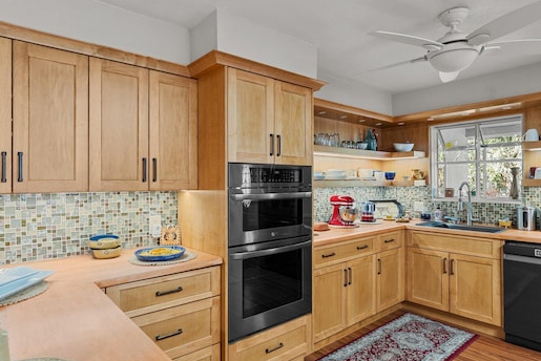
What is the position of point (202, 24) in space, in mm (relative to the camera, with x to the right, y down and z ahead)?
(-487, -1106, 2469)

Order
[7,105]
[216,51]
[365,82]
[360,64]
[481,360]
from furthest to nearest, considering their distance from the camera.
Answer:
[365,82] → [360,64] → [481,360] → [216,51] → [7,105]

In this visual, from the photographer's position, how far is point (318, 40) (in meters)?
2.85

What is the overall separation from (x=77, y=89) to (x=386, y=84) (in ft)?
10.8

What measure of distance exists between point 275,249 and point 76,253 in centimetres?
137

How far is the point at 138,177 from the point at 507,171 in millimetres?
3815

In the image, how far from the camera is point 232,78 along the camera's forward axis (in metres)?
2.34

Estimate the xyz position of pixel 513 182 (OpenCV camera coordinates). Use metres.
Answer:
(2.60, 0.02, 3.80)

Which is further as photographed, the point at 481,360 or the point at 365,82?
the point at 365,82

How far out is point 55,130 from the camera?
2004 mm

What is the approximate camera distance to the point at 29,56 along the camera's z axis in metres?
1.92

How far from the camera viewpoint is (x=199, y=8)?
91.2 inches

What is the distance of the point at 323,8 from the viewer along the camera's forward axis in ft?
7.69

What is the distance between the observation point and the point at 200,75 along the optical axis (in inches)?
99.0

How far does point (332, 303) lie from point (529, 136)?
254cm

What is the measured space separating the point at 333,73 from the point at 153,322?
9.71ft

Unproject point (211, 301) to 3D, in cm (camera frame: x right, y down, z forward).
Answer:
(-38, 79, 224)

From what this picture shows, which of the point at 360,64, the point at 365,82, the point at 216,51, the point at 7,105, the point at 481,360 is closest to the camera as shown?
the point at 7,105

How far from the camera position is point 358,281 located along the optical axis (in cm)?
325

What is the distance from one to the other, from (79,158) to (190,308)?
1136 mm

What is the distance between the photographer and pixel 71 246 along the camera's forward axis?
90.5 inches

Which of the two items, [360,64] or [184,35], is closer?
[184,35]

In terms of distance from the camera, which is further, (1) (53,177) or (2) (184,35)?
(2) (184,35)
